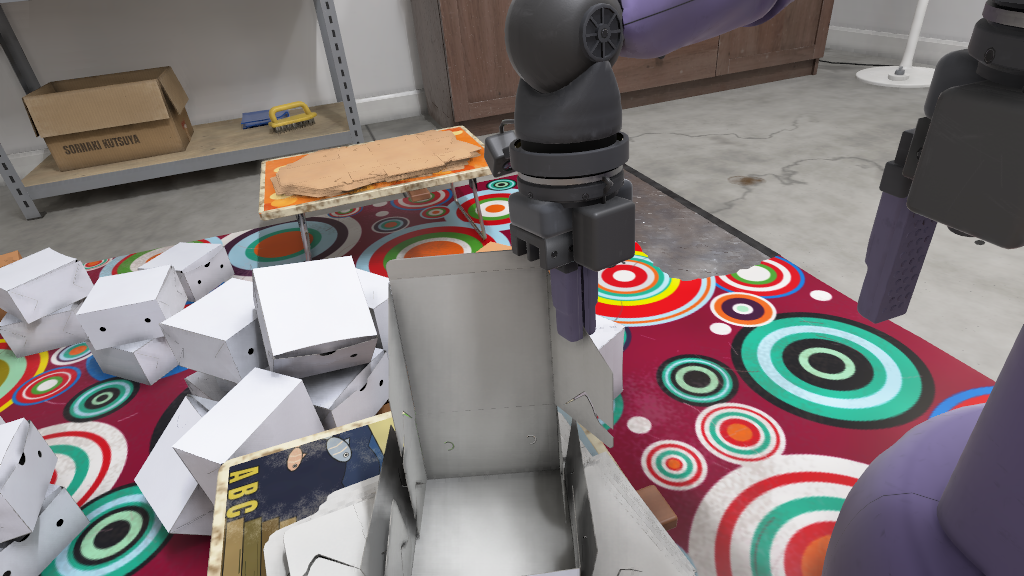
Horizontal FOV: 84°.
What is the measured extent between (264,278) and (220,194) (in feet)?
4.096

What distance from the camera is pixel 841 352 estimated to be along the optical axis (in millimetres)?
901

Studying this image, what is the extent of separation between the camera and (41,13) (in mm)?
1815

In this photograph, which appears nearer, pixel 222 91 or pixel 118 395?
pixel 118 395

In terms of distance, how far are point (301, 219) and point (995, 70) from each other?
1140 millimetres

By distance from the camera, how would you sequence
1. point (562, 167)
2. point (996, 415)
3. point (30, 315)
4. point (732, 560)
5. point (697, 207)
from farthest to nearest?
point (697, 207) → point (30, 315) → point (732, 560) → point (996, 415) → point (562, 167)

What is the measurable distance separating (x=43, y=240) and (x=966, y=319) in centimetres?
211.6

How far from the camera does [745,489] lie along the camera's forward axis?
70.1cm

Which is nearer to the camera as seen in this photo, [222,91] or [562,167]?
[562,167]

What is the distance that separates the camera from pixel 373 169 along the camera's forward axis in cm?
121.0

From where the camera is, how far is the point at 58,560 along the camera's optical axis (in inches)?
27.27

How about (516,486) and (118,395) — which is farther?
(118,395)

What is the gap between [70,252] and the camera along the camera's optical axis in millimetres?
1466

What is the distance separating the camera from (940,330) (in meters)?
0.931

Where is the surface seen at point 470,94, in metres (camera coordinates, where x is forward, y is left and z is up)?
(1.938, 0.141, 0.656)

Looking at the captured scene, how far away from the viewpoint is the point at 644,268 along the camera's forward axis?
116.8 cm

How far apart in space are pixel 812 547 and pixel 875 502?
0.644 feet

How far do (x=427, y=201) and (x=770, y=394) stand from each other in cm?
102.5

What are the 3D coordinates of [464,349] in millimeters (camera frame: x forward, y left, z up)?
(429, 36, -46)

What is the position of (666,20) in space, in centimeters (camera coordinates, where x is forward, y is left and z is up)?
(30.7, -8.3, 14.4)

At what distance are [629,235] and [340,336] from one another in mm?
444

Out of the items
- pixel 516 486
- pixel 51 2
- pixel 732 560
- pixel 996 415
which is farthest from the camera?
pixel 51 2

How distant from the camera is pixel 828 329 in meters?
0.953
